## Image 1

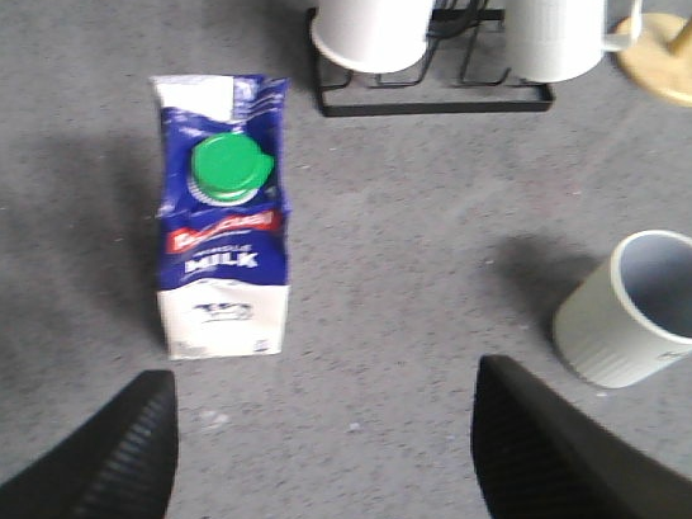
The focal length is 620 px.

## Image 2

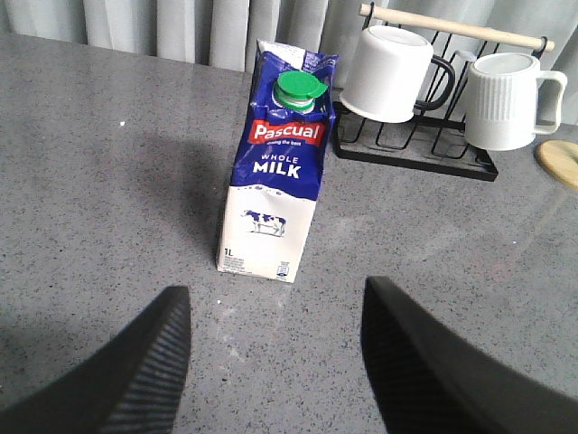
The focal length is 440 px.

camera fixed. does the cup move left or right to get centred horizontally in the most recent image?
left
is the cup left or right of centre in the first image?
right
